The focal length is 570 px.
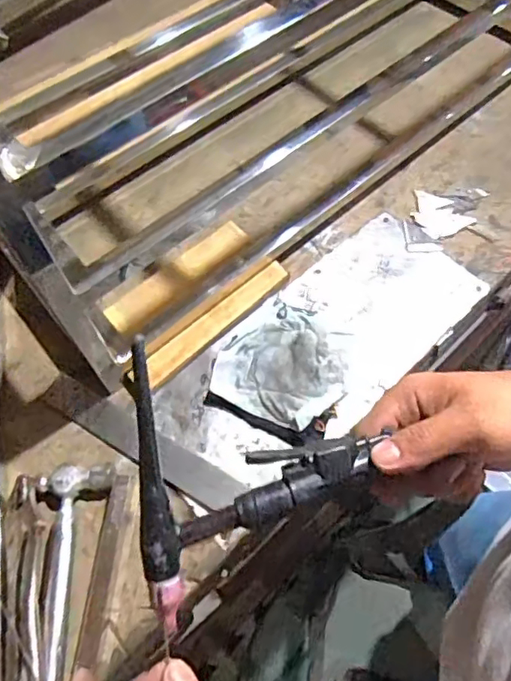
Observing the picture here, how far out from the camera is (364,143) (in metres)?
0.888

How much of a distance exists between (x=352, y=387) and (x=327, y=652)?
79.9cm

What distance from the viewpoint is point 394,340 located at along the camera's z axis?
741mm

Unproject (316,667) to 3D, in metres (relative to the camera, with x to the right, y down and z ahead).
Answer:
(0.127, 0.636, 1.276)

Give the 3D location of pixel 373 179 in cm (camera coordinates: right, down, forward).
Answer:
(18.3, -25.3, 84.0)

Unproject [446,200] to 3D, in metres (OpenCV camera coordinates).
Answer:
(0.292, -0.218, 0.832)

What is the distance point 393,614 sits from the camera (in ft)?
4.326

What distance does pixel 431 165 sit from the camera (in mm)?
876

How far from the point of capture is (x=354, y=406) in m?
0.707

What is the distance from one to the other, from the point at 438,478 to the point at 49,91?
3.049 ft

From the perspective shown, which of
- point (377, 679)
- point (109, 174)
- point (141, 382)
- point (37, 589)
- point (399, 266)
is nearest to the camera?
point (141, 382)

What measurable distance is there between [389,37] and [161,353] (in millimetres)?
770

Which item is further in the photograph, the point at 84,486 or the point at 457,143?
the point at 457,143

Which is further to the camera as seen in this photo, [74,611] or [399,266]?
[399,266]

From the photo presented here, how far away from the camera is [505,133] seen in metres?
0.898

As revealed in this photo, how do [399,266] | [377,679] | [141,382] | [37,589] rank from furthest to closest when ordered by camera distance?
1. [377,679]
2. [399,266]
3. [37,589]
4. [141,382]

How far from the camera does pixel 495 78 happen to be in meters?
0.945

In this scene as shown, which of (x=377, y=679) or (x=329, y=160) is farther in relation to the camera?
(x=377, y=679)

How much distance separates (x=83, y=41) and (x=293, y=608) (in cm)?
123.6

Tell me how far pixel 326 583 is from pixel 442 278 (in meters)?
0.824

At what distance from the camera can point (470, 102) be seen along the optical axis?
930 millimetres

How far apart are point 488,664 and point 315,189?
634 millimetres

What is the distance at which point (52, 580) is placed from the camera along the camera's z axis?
63.5cm
